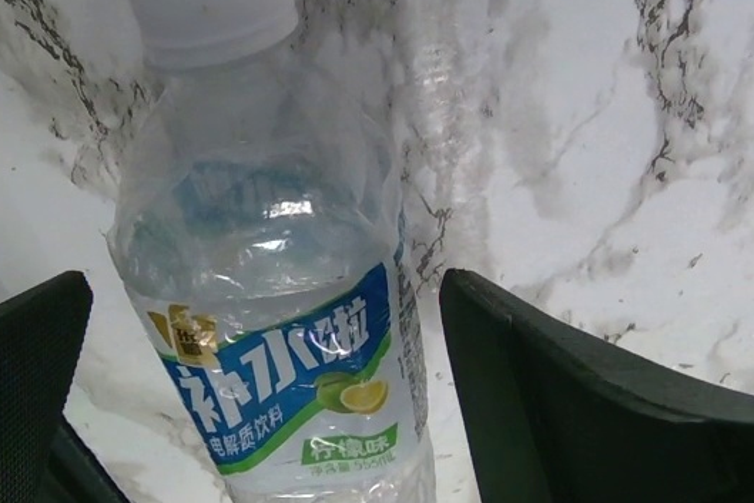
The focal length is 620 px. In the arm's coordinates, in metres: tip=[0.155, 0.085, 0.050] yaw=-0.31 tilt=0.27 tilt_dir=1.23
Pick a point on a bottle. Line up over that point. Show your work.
Bottle: pixel (255, 241)
Where the gripper would land: (263, 282)
Offset right in the image ≈ 0.000 m
Offset up in the image ≈ 0.027 m
Image right, in the arm's axes = (cos(yaw), sin(yaw)) = (cos(-0.31), sin(-0.31)) = (0.952, -0.305)
Image up, in the arm's axes = (-sin(yaw), cos(yaw)) = (0.305, 0.952)
Move = offset right × image right + offset up × image up = 0.000 × (0.952, -0.305) + 0.027 × (0.305, 0.952) = (0.008, 0.026) m
Target = tip + move = (0.155, 0.085) + (0.008, 0.026) = (0.163, 0.111) m
Distance to move = √(0.008² + 0.026²) = 0.027 m
Lined up before moving (within 0.02 m)? 0.027 ≥ 0.02, so no
